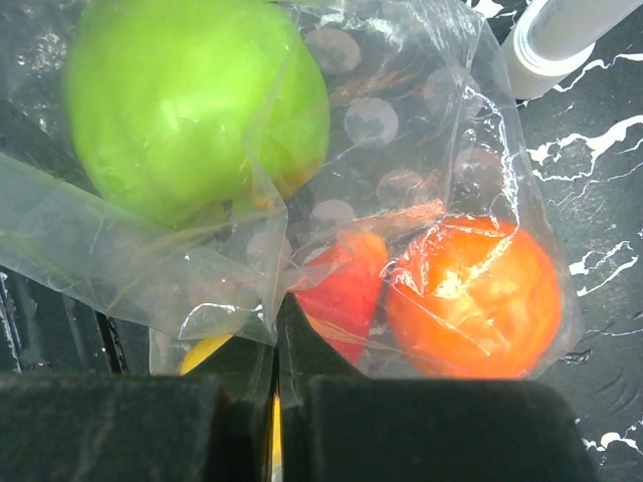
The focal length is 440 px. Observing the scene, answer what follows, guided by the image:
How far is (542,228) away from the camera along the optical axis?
24.4 centimetres

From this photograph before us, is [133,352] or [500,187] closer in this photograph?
[500,187]

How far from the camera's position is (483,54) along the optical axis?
0.239 metres

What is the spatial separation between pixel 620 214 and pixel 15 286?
1.206 ft

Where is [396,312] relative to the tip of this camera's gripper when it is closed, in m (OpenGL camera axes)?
(0.047, -0.011, -0.045)

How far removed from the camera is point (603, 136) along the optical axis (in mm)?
245

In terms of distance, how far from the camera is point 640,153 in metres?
0.244

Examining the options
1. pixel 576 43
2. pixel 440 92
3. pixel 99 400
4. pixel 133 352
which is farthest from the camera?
pixel 133 352

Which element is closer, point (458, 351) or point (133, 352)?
point (458, 351)

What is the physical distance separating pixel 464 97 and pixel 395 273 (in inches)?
4.23

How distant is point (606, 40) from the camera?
245 millimetres

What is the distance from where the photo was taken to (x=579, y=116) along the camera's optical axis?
0.807 ft

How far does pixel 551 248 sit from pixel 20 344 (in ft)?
1.088

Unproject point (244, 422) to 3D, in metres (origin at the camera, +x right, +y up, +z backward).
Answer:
(-0.008, -0.019, -0.046)

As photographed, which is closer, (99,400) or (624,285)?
(99,400)

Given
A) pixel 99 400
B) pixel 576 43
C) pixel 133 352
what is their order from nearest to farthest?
pixel 99 400
pixel 576 43
pixel 133 352

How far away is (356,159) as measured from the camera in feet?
0.726

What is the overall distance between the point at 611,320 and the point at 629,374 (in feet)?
0.096

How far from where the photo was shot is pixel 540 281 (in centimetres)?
18.8

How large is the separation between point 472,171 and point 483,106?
36 millimetres

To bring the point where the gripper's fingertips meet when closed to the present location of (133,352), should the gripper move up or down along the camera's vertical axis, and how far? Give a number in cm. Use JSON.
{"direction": "down", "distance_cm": 5.2}

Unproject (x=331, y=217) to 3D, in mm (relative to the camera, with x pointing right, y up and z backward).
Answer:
(4, 12, -216)

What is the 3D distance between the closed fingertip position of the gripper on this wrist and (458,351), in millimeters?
86

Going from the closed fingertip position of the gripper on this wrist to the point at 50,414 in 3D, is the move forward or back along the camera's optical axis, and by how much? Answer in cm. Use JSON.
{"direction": "back", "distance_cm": 11.8}

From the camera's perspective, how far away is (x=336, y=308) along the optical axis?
0.197 metres

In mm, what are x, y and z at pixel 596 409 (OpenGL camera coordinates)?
(146, -90, -244)

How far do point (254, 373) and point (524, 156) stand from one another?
0.216 m
